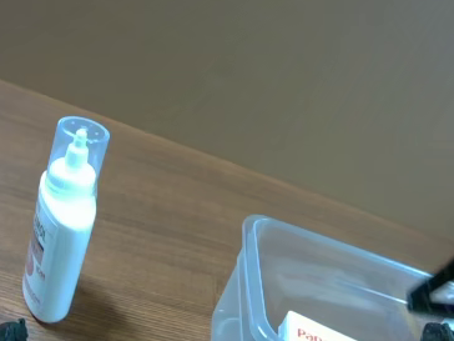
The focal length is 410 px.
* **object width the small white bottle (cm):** 3.4
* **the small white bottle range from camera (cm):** 23.6
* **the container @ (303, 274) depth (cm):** 34.5
